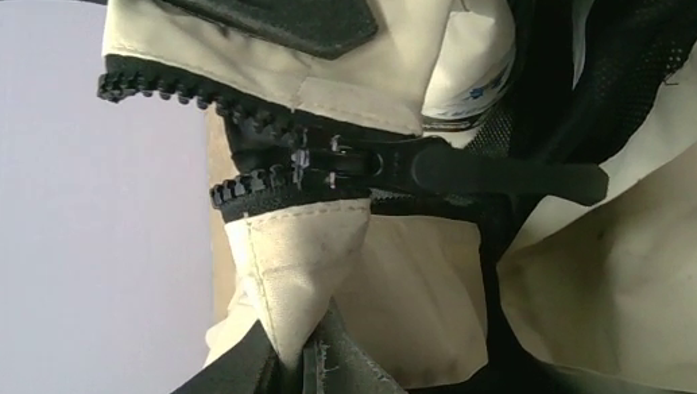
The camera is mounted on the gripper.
Input: distance from camera to the point at (263, 211)?
Output: 106 mm.
Input: Camera distance of the black zipper slider located at (348, 163)?
Output: 108 mm.
Input: Depth of the point at (649, 304) minus depth of the point at (291, 221)?
Output: 161 mm.
Input: What's the depth to the point at (290, 270)?
Output: 108 mm.
Input: Could you figure out which of the point at (359, 223) and the point at (41, 323) is farther away?
Output: The point at (41, 323).
